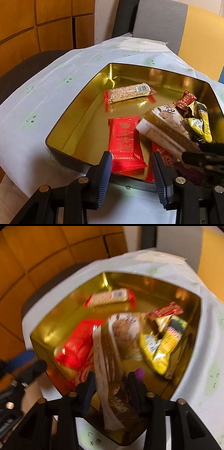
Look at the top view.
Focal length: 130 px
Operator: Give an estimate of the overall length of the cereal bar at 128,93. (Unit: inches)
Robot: about 4.2 in
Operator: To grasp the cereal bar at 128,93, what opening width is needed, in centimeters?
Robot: about 3.0 cm
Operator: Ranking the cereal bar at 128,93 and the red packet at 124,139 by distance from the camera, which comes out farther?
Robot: the cereal bar
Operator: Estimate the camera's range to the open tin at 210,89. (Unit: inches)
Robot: about 11.2 in
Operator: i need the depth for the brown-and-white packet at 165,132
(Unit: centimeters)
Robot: about 20.2 cm
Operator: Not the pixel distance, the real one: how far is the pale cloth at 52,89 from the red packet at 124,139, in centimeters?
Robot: about 26.6 cm
